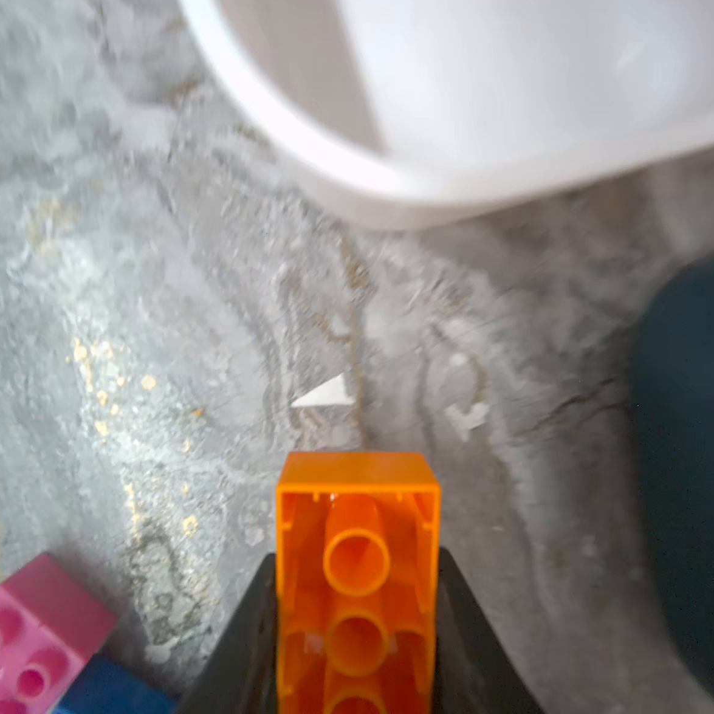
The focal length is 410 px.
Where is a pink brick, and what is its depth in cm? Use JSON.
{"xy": [8, 664], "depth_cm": 11.1}
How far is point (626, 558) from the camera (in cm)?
14.2
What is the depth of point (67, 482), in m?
0.130
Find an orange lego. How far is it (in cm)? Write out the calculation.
Pixel: (357, 514)
Edges: (276, 582), (436, 583)
Apparent size = sqrt((436 - 276)**2 + (583 - 582)**2) = 160 px
Real size ~ 3.0 cm
Depth = focal length * real size / apparent size = 410 * 3.0 / 160 = 7.7 cm
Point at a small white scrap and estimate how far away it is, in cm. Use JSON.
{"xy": [329, 393], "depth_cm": 13.6}
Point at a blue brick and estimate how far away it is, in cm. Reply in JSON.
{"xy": [106, 689], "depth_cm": 11.9}
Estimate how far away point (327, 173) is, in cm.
7.1
